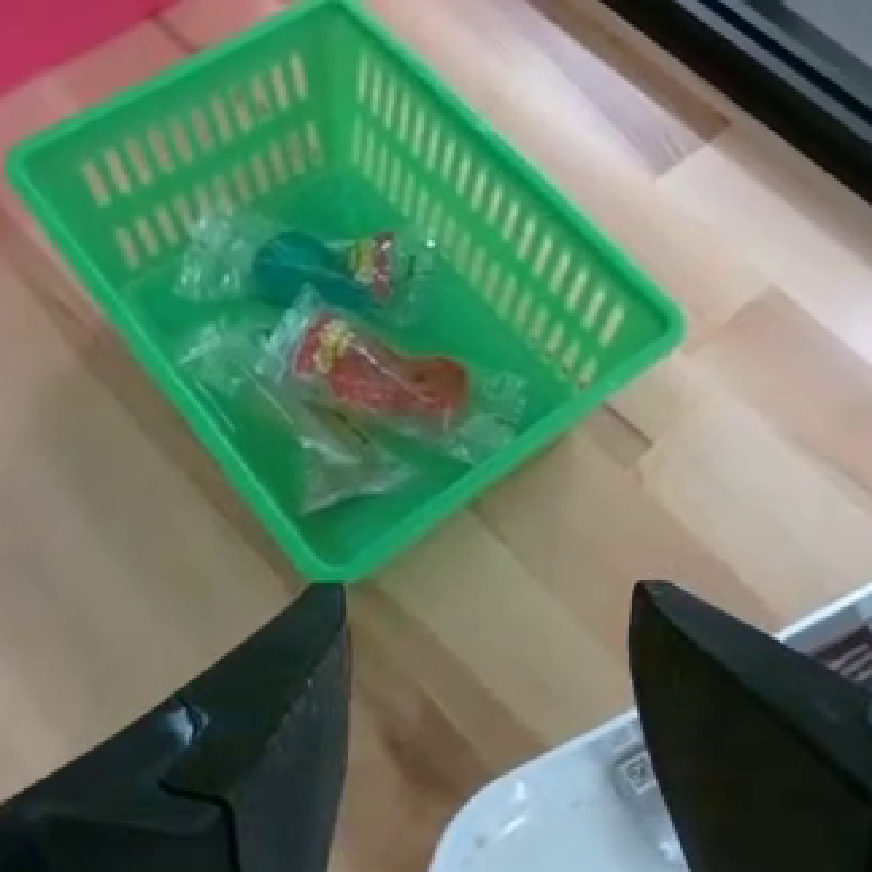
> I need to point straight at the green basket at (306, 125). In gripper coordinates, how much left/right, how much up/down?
51mm left / 64mm up
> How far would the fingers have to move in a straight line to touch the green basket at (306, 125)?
225mm
